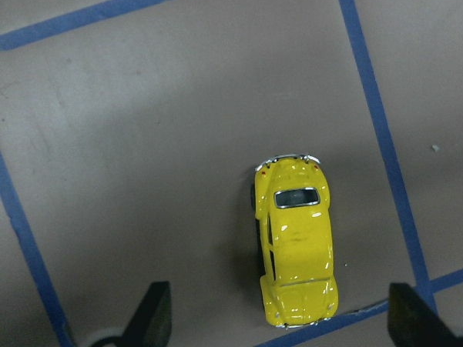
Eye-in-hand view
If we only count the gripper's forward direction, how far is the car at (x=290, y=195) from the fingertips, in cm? roughly 5.2 cm
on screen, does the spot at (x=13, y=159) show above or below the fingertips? above
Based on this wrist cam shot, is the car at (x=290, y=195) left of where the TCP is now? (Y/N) N
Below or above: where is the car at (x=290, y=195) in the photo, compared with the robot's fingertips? above
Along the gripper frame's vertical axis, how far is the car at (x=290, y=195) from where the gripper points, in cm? up by 3.4 cm
